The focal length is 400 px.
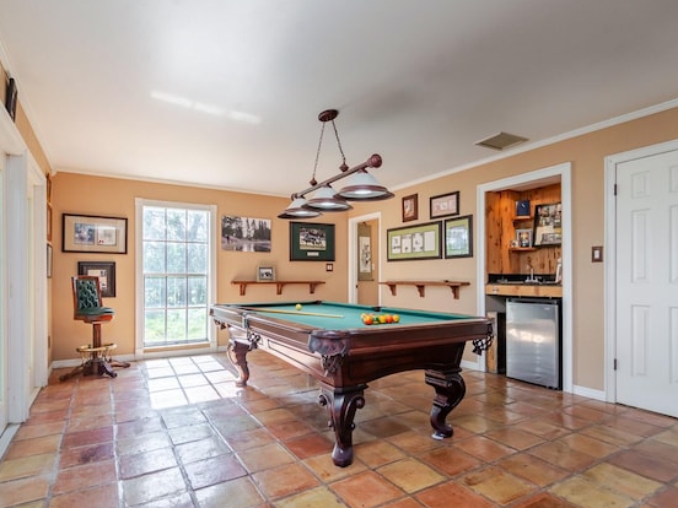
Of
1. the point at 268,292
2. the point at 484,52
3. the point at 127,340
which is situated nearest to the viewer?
the point at 484,52

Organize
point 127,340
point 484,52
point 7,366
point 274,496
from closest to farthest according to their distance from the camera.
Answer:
1. point 274,496
2. point 484,52
3. point 7,366
4. point 127,340

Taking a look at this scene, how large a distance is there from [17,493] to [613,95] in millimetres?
4459

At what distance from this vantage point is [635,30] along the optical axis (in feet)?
7.12

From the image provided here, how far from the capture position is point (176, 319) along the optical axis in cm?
554

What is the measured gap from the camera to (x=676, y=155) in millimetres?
3130

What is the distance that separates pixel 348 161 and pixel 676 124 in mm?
2913

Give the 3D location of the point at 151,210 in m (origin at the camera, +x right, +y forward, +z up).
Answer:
(-2.56, 5.45, 0.60)

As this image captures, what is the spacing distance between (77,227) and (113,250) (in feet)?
1.58

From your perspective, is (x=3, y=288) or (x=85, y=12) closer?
(x=85, y=12)

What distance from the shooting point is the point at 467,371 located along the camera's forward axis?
15.3 ft

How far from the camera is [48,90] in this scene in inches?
112

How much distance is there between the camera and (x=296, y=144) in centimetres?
401

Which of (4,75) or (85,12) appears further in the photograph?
(4,75)

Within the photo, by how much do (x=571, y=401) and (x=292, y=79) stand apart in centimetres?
348

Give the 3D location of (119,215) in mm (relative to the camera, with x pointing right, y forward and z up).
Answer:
(-2864, 5198, 506)

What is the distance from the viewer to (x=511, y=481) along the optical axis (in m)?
2.13

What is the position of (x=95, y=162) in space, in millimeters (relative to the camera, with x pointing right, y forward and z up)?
(-2840, 4634, 1066)

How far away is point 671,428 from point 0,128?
490 cm

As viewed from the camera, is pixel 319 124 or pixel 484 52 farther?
pixel 319 124

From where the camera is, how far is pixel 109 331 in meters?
5.10

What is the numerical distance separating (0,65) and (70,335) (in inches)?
137

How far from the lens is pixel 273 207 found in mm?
6322
